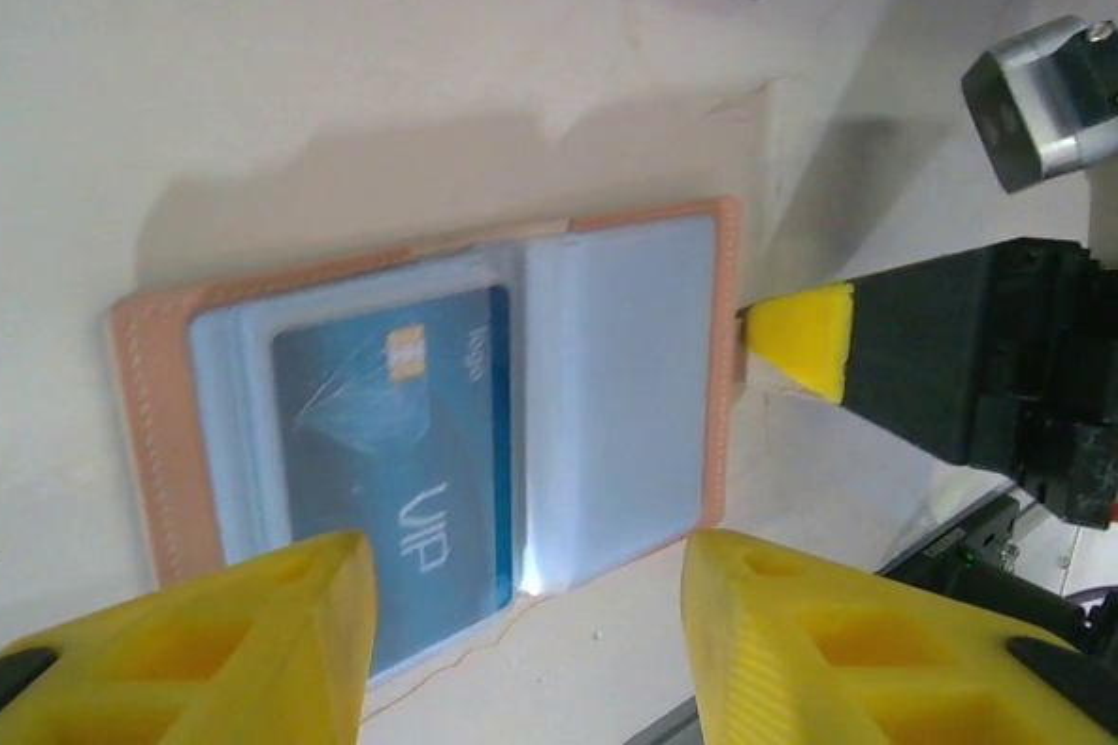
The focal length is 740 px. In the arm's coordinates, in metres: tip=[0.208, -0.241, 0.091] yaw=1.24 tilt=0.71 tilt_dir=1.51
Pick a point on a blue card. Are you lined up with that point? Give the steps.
Blue card: pixel (398, 446)
Where the gripper would land, going straight down: (312, 408)
Gap right in the image ~ 0.017 m
Gap up in the image ~ -0.013 m
Image right, in the arm's axes = (cos(yaw), sin(yaw)) = (cos(1.24), sin(1.24)) = (0.325, 0.946)
Image up, in the arm's axes = (-sin(yaw), cos(yaw)) = (-0.946, 0.325)
Move = gap right * image right + gap up * image up = 0.017 * (0.325, 0.946) + (-0.013) * (-0.946, 0.325) = (0.018, 0.012) m
Goal = tip + move = (0.208, -0.241) + (0.018, 0.012) = (0.226, -0.229) m
Distance to move = sqrt(0.018**2 + 0.012**2) = 0.022 m
Lined up (within 0.02 m)? 0.022 >= 0.02, so no
